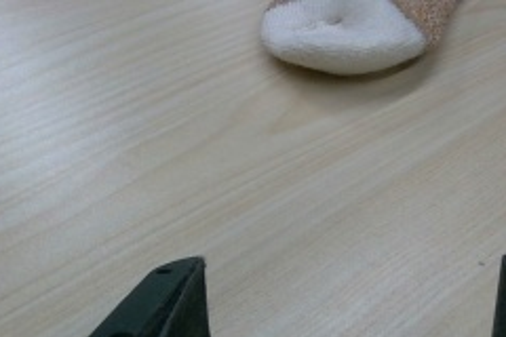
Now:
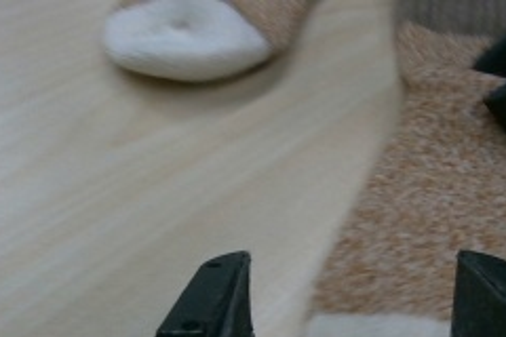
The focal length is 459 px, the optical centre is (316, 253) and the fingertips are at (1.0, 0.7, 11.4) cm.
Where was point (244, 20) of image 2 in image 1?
[403, 15]
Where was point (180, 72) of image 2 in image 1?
[338, 65]
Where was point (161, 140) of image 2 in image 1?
[315, 130]
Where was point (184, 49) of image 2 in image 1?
[347, 42]
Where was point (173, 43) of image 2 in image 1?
[335, 36]
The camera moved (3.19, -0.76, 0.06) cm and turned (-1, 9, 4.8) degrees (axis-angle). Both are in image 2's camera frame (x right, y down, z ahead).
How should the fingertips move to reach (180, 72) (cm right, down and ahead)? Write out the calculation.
In image 1: (338, 65)
Lens distortion: small
Without the rotation = (338, 65) rotated by (1, -9, -4.8) degrees = (249, 56)
Disparity in x = 249 - 180 = 69 px
Pixels from centre = 249 - 316 = -67 px
Depth = (focal length * move right - pixels from centre * move ahead) / disparity = (459 * 3.19 - (-67) * 0.06) / 69 = (1464.21 - (-4.02)) / 69 = 1468.23 / 69 = 21.3 cm
Right of the camera = (x - centre x) * depth / focal length = (180 - 316) * 21.3 / 459 = -6.3 cm
Down from the camera = (y - centre y) * depth / focal length = (72 - 253) * 21.3 / 459 = -8.4 cm
From the fingertips = (right, down, depth) - fingertips = (-6.3, -8.4, 21.3) - (1.0, 0.7, 11.4) = (-7.3, -9.1, 9.9) cm
If I closed now, would that point be between the fingertips? no
